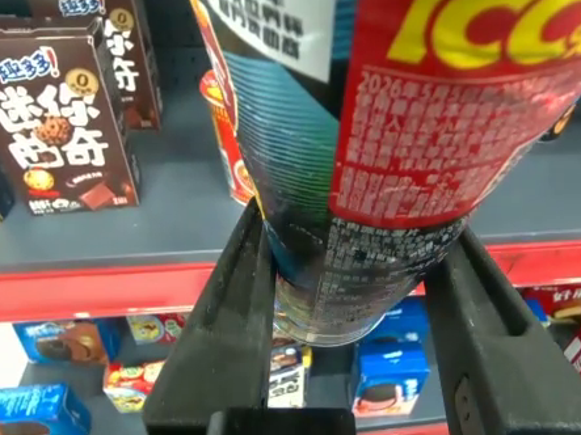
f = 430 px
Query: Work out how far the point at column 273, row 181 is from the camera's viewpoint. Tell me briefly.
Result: Its depth is about 7.1 cm.
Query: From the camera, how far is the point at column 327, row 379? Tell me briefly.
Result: Close to 70.2 cm.
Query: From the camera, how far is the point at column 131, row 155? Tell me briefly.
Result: It's roughly 36.9 cm from the lens.
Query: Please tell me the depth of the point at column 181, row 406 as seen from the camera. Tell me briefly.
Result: Approximately 6.8 cm.
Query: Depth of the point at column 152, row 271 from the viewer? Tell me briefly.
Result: Roughly 33.7 cm.
